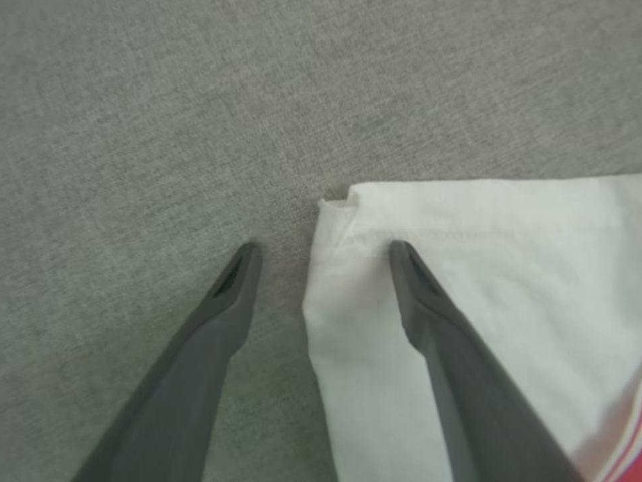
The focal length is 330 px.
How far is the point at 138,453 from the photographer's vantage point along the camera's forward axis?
0.05 meters

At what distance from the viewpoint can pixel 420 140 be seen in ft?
0.32

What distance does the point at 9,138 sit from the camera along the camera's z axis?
89 millimetres

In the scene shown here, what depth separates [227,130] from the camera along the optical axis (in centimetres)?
9.3

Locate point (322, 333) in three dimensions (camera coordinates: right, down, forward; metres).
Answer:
(0.000, 0.027, 0.097)

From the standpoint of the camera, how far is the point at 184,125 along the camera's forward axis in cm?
9.2

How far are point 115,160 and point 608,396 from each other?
17.1 cm

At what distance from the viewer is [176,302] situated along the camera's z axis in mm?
92

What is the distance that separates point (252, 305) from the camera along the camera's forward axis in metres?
0.09

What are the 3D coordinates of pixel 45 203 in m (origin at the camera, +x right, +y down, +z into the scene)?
(-0.079, -0.011, 0.089)

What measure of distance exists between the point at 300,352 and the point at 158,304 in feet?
0.14

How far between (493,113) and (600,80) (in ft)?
0.13

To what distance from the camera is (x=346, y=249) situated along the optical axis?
95 millimetres

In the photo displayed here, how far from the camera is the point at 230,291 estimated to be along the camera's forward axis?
81 millimetres

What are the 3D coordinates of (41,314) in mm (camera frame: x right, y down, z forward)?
(-80, 21, 89)

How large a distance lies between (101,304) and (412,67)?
0.377 ft

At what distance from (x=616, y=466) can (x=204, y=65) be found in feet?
0.61

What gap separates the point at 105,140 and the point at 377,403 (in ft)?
0.36
